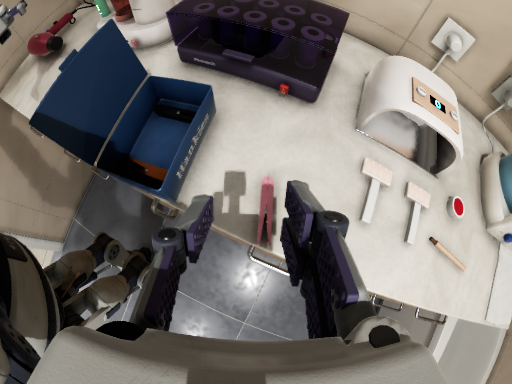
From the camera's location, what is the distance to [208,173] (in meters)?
0.304

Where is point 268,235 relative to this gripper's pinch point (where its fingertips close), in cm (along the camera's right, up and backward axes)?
(2.0, -3.6, -14.3)

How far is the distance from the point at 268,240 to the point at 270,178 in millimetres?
81

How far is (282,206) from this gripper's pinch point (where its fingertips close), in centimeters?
17.1

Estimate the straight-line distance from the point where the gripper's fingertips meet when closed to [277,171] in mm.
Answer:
189

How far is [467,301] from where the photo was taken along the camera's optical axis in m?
0.256

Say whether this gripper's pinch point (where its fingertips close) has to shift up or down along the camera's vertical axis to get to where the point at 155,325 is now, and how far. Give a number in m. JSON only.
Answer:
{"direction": "down", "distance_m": 0.022}

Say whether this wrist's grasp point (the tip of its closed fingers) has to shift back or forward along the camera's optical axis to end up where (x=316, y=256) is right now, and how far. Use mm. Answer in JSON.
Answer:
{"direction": "back", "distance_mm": 37}

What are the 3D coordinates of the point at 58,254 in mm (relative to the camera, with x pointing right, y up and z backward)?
(-1296, -410, -1005)

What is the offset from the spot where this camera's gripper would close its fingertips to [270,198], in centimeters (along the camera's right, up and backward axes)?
(2.3, 1.0, -15.6)

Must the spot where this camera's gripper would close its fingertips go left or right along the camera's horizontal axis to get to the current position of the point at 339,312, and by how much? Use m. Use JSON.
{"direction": "right", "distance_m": 0.028}

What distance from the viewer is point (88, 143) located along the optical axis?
0.218 meters

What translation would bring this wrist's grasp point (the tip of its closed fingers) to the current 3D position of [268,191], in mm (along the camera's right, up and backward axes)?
(21, 19, -158)

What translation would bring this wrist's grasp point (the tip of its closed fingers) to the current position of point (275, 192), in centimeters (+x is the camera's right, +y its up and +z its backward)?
(3.1, 1.8, -17.1)

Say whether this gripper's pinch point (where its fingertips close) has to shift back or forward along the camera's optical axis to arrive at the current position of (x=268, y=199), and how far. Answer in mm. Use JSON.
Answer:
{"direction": "forward", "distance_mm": 156}

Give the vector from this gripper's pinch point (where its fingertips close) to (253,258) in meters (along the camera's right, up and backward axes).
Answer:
(0.000, -0.113, -0.297)

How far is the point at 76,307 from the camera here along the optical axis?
0.417 metres

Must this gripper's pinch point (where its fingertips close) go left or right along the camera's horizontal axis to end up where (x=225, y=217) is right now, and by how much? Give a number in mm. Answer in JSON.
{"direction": "left", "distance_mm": 35}
